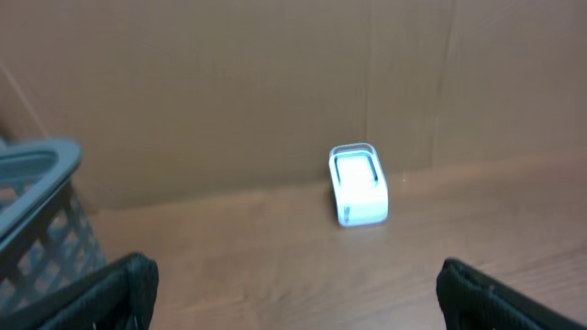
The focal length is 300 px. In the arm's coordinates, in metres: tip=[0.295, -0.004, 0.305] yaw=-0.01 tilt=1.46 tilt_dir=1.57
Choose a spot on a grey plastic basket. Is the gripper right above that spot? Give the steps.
Grey plastic basket: pixel (49, 247)
Where the gripper would land: below the image
Offset right in the image: about -0.212 m
Offset up in the image: about 0.106 m
Image right, in the arm's axes = (cos(yaw), sin(yaw)) = (cos(-0.01), sin(-0.01)) = (1.000, -0.010)
Image up, in the arm's axes = (-sin(yaw), cos(yaw)) = (0.010, 1.000)
Move = offset right * image right + offset up * image up = -0.212 * (1.000, -0.010) + 0.106 * (0.010, 1.000) = (-0.211, 0.108) m
Goal = tip + move = (0.295, -0.004) + (-0.211, 0.108) = (0.084, 0.104) m
Distance to move = sqrt((-0.211)^2 + 0.108^2) = 0.237 m
Lined up (within 0.02 m)? 0.237 >= 0.02, so no
